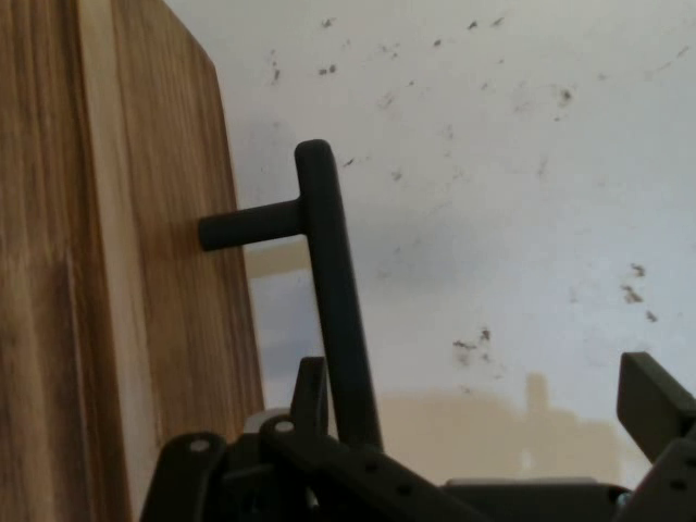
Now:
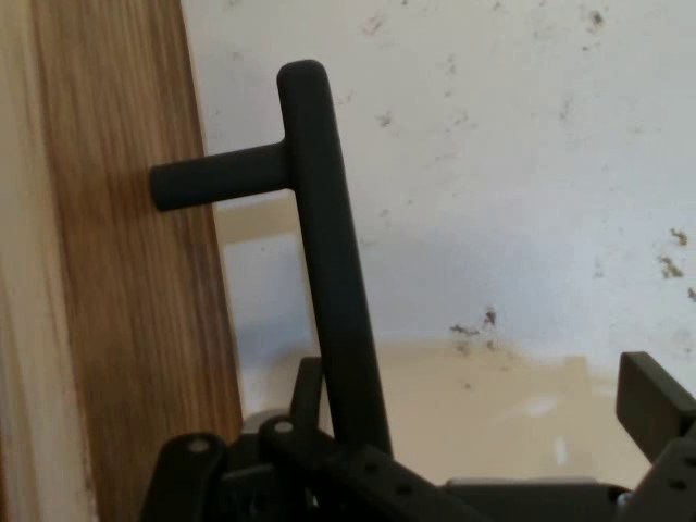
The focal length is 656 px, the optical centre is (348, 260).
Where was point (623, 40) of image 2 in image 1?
[588, 112]
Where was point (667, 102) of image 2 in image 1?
[624, 161]
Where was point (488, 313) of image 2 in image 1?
[484, 331]
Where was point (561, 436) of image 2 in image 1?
[546, 434]
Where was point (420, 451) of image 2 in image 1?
[428, 448]
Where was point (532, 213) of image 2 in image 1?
[517, 250]
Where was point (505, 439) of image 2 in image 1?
[499, 437]
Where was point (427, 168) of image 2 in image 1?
[432, 214]
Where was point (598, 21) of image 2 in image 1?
[567, 97]
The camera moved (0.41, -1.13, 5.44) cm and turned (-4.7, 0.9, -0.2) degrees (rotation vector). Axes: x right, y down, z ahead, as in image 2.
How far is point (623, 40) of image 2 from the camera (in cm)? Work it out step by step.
Same point in image 1: (588, 112)
Lens distortion: small
Corrected for the turn = (588, 112) rotated by (4.7, -0.9, 0.2) degrees = (582, 56)
Parallax in x = 582 − 623 = -41 px
Pixels from centre = 582 − 348 = 234 px
Depth = (focal length × move right − pixels from centre × move ahead) ÷ parallax = (656 × 0.41 − 234 × 5.44) ÷ (-41) = (268.96 − 1272.96) ÷ (-41) = -1004 ÷ (-41) = 24.5 cm
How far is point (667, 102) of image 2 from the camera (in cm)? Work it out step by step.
Same point in image 1: (624, 161)
Lens distortion: small
Corrected for the turn = (624, 161) rotated by (4.7, -0.9, 0.2) degrees = (617, 107)
Parallax in x = 617 − 667 = -50 px
Pixels from centre = 617 − 348 = 269 px
Depth = (focal length × move right − pixels from centre × move ahead) ÷ parallax = (656 × 0.41 − 269 × 5.44) ÷ (-50) = (268.96 − 1463.36) ÷ (-50) = -1194.4 ÷ (-50) = 23.9 cm
